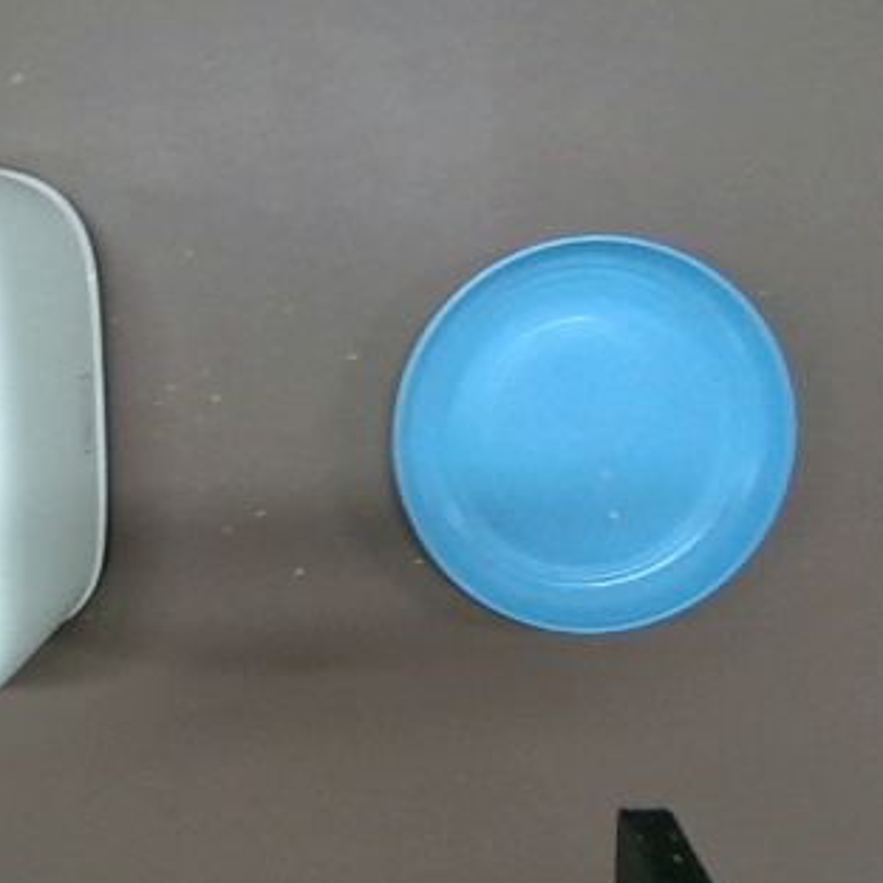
Operator: To set a cup down right next to the blue plate @ (592, 411), which side of the image should it go on, right or left?
Robot: Right.
Operator: Which vertical line of a 3x3 composition grid lies closer to the blue plate @ (592, 411): left or right?
Robot: Right.
